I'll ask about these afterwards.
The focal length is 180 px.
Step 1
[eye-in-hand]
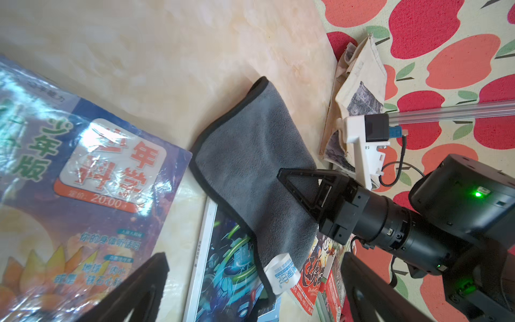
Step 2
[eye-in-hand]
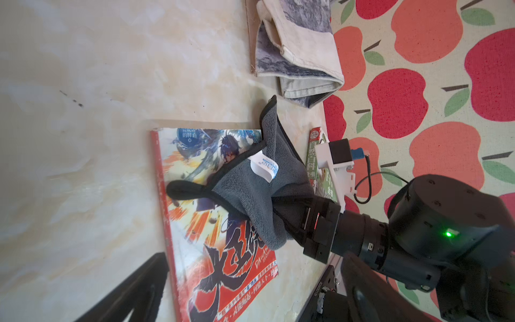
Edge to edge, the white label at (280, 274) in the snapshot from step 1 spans 3.9 cm.
